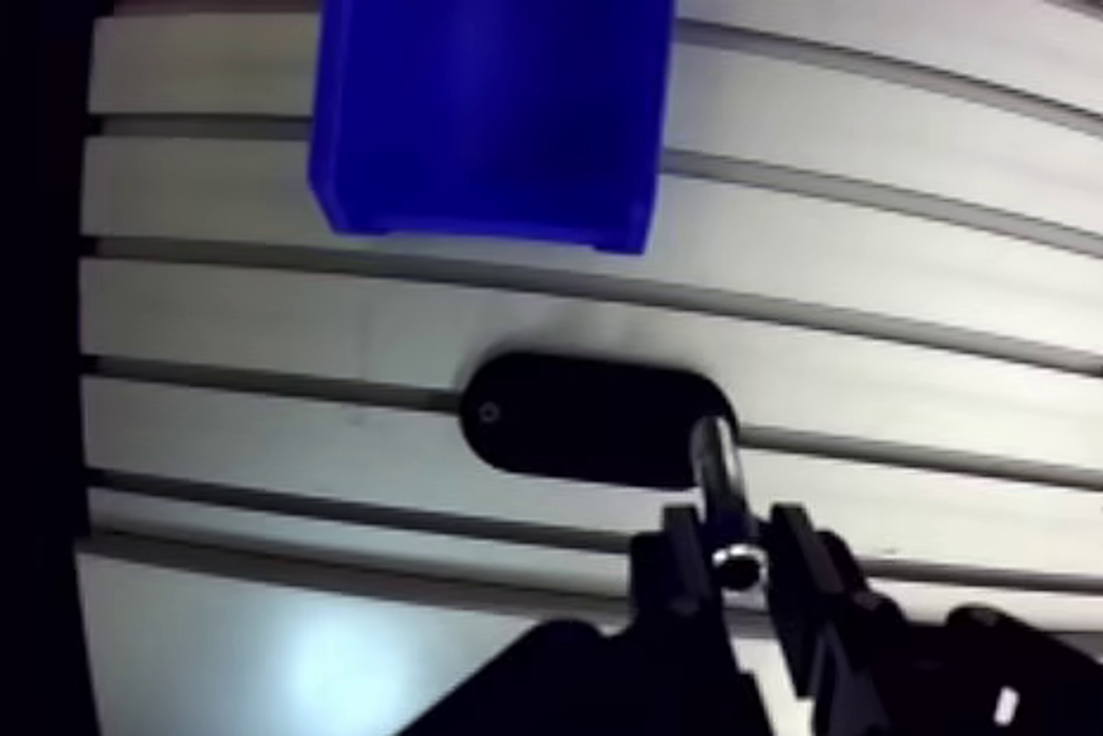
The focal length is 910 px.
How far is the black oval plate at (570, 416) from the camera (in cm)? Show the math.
Real size: about 4.4 cm
Edges: (589, 480), (604, 360)
Apparent size = sqrt((604 - 589)^2 + (480 - 360)^2) = 121 px
Depth = focal length * real size / apparent size = 910 * 4.4 / 121 = 33.1 cm
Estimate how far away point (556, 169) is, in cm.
31.7
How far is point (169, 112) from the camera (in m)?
0.31
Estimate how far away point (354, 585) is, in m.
0.36
